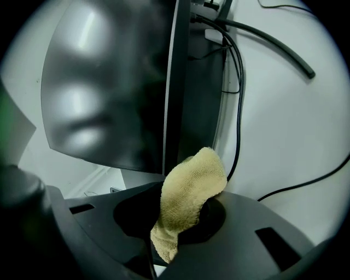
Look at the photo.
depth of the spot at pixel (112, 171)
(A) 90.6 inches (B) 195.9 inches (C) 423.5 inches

A

